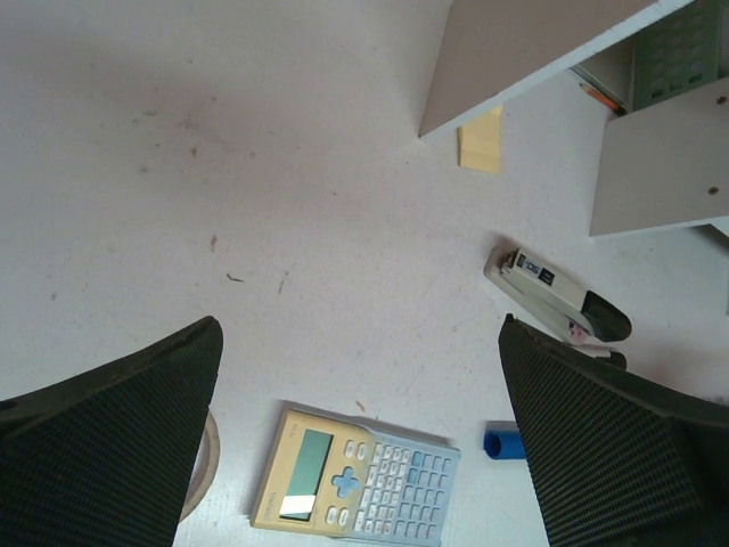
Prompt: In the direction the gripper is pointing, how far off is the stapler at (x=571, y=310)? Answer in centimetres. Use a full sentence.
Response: Depth-wise, along the approach, the stapler at (x=571, y=310) lies in front of the fingers by 15.5 centimetres.

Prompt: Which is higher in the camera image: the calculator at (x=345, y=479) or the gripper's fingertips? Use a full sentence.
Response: In the camera image, the gripper's fingertips appear higher than the calculator at (x=345, y=479).

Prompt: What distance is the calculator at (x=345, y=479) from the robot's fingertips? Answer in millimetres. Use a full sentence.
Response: Measured from the fingertips, the calculator at (x=345, y=479) is 216 millimetres away.

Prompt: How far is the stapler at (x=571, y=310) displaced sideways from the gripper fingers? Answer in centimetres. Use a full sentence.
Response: Relative to the jaws, the side-to-side position of the stapler at (x=571, y=310) is 19.4 centimetres to the right.

